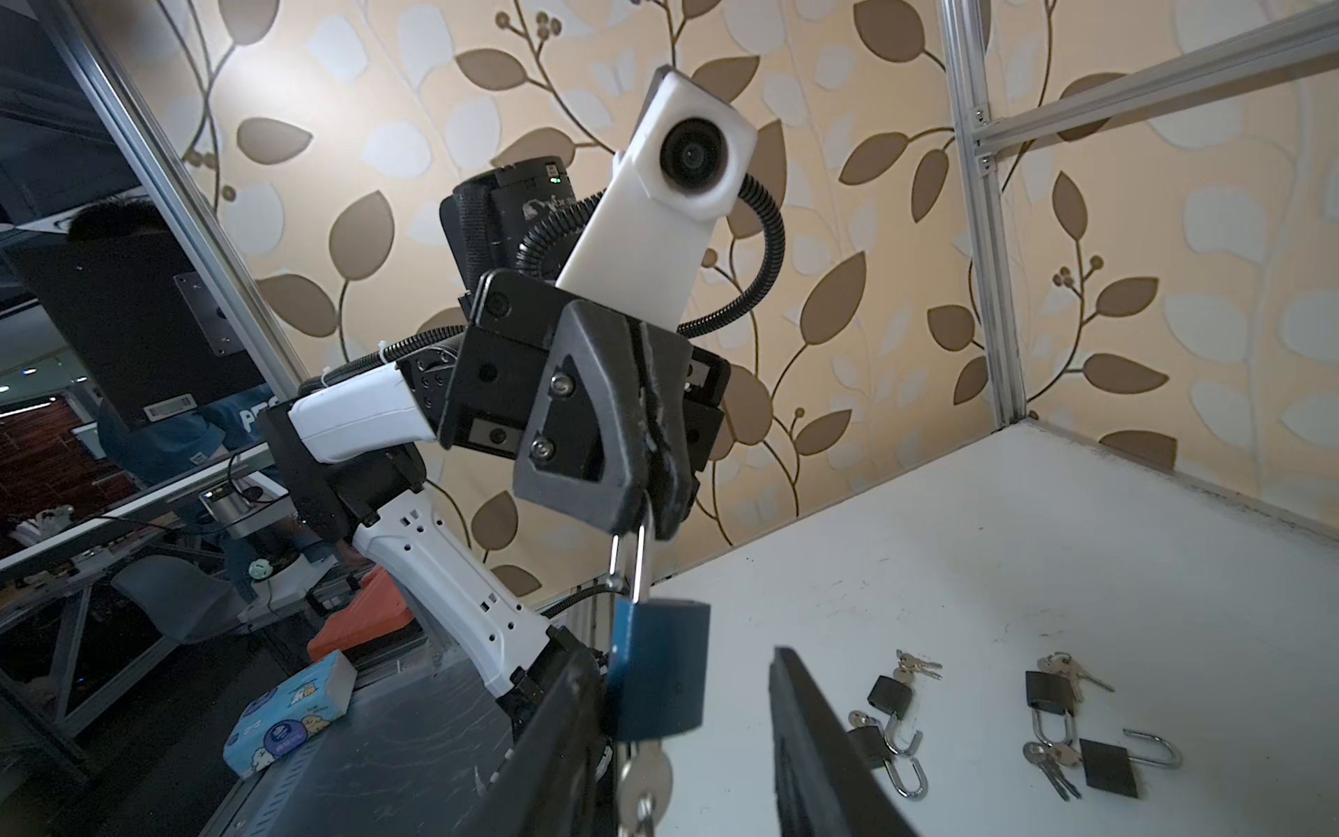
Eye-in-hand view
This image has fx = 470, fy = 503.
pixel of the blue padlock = (656, 667)
